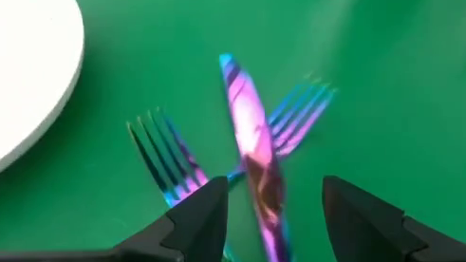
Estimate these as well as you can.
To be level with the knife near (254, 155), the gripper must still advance 0.062 meters.
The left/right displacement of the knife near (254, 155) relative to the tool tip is 0.009 meters left.
